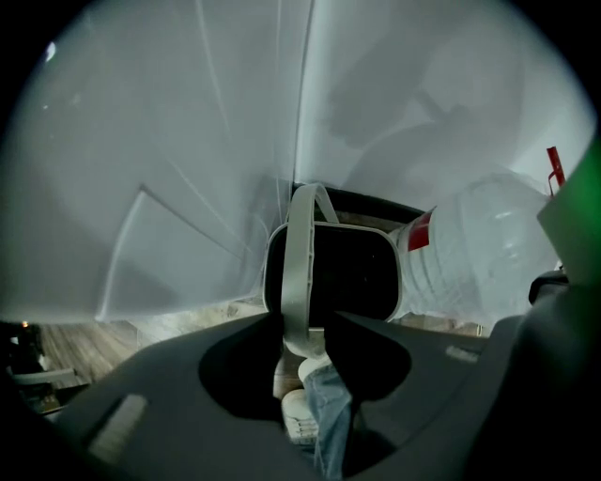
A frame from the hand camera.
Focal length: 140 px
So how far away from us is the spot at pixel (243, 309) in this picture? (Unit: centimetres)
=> 35.4 centimetres
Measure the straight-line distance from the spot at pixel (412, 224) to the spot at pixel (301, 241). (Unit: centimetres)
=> 29.7 centimetres
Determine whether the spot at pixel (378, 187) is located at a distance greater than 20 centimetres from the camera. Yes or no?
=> yes
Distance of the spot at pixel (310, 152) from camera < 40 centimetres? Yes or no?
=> yes
